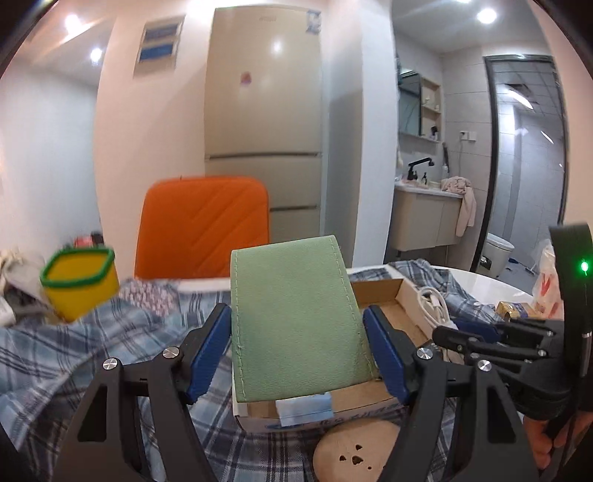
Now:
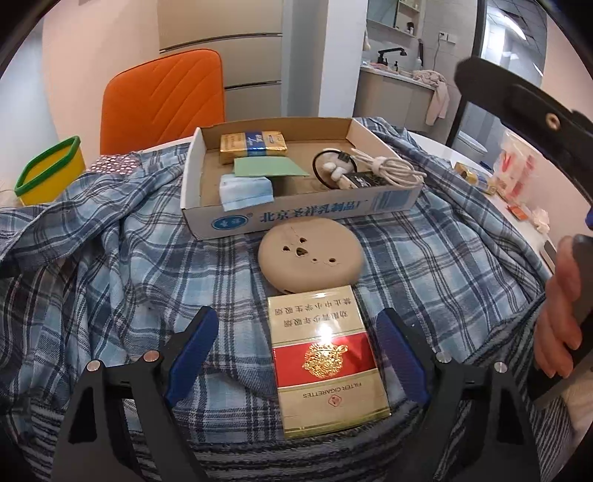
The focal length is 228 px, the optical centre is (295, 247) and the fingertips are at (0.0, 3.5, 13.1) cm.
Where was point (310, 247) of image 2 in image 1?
[365, 455]
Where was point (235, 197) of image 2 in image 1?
[293, 412]
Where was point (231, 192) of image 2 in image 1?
[288, 407]
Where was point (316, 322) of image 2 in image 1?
out of view
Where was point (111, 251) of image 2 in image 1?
[150, 425]
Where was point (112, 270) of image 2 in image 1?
[153, 446]
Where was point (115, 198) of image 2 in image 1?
[151, 349]
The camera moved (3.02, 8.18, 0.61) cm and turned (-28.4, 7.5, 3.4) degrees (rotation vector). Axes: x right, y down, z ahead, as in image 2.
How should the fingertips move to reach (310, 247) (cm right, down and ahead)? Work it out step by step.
Match in image 1: (365, 455)
Lens distortion: too large to triangulate
Depth by eye ≈ 17.4 cm
Right of the camera = (x - centre x) * depth / focal length = (310 - 295) * 17.4 / 228 = 1.1 cm
Down from the camera = (y - centre y) * depth / focal length = (247 - 247) * 17.4 / 228 = 0.0 cm
Offset = (right, down, depth) - fingertips = (1.1, 0.0, 17.4) - (0.0, 3.5, 13.1) = (1.1, -3.5, 4.3) cm
Between the fingers? no
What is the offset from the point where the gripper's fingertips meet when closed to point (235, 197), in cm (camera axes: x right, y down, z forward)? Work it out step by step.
Match in image 1: (293, 412)
Lens distortion: too large to triangulate
Depth by eye ≈ 16.9 cm
Right of the camera ≈ -4.6 cm
Down from the camera ≈ -3.8 cm
Offset = (right, down, depth) - fingertips = (-4.6, -3.8, 16.9) - (0.0, 3.5, 13.1) = (-4.6, -7.3, 3.8) cm
Between the fingers? no
